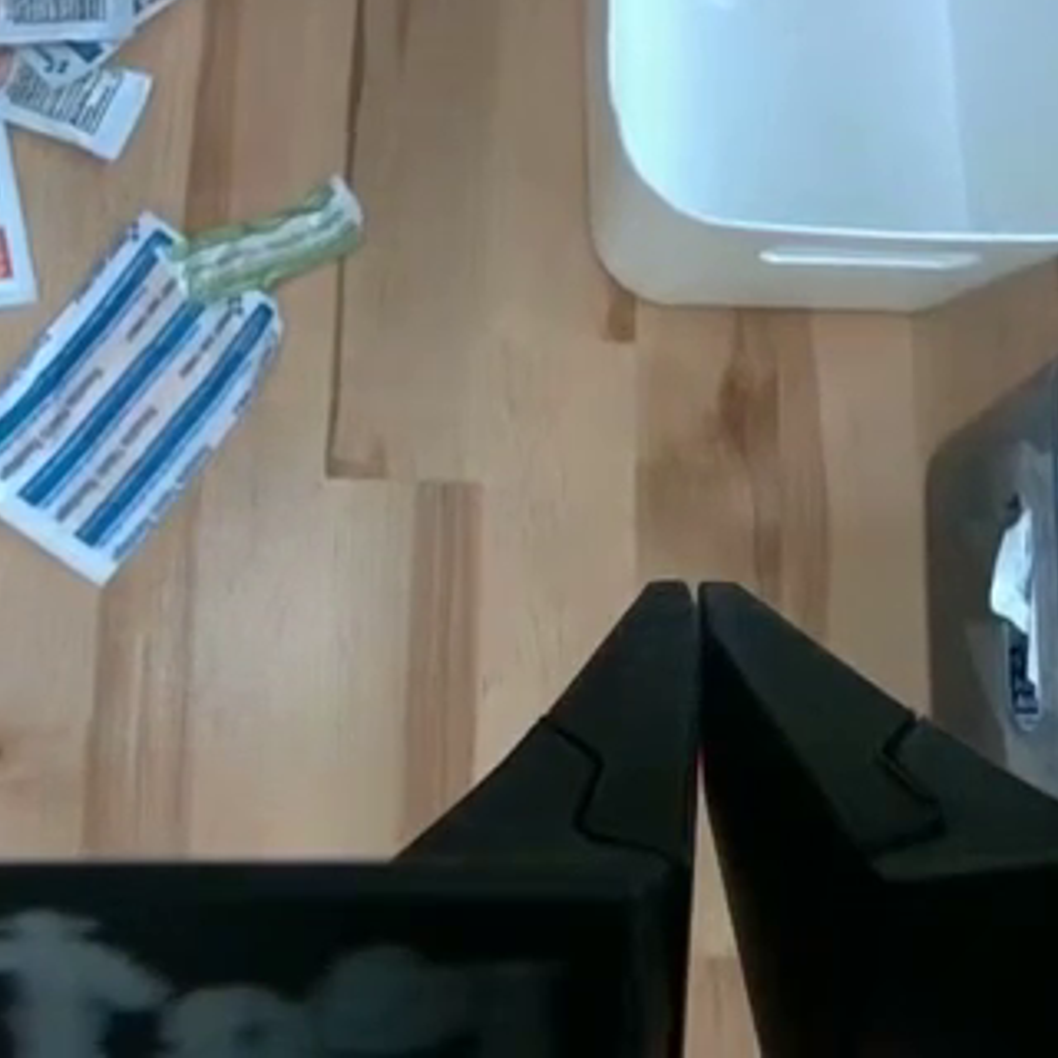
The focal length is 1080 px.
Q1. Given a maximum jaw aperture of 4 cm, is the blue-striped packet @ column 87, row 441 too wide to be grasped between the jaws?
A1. yes

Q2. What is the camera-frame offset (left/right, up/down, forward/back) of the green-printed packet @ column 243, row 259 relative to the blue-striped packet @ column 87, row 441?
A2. right 3.6 cm, then up 5.2 cm, then forward 1.6 cm

